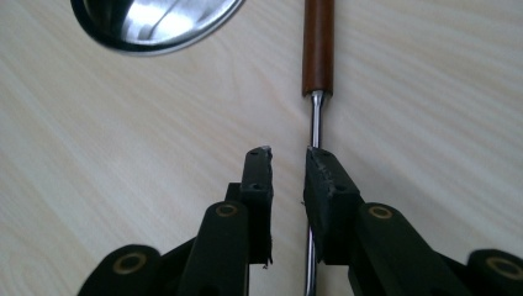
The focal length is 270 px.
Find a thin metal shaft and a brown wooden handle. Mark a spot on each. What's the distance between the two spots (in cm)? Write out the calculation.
Thin metal shaft: pixel (318, 95), depth ≈ 14.7 cm
Brown wooden handle: pixel (318, 27), depth ≈ 15.3 cm
Difference in the image plane ≈ 4.0 cm
Depth difference = 15.3 - 14.7 = 0.6 cm
Straight-line distance = sqrt(difference in the image plane^2 + depth difference^2) = sqrt(4.0^2 + 0.6^2) = 4.0 cm
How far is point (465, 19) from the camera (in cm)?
15.5
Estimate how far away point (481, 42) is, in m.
0.150
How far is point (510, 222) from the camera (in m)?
0.131
